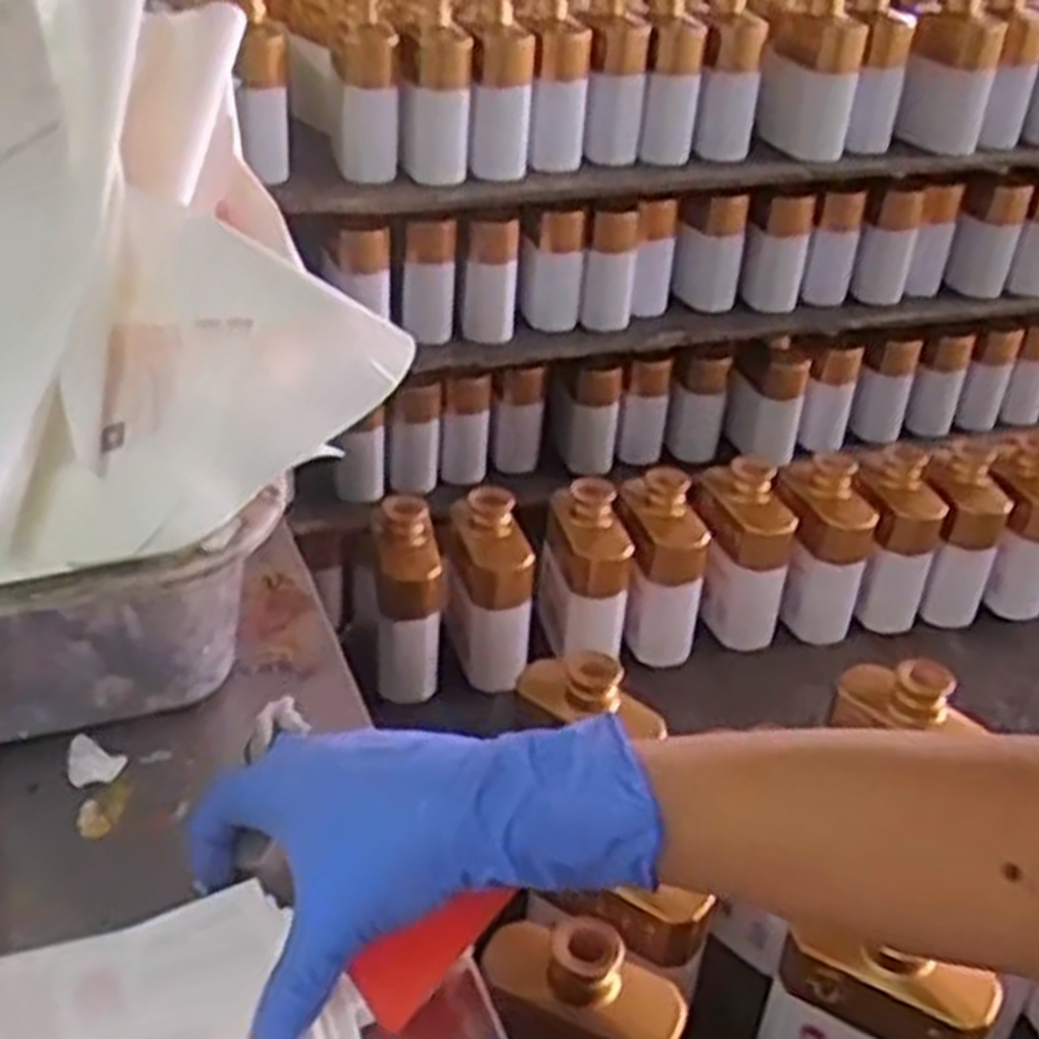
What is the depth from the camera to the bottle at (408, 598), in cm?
105.2
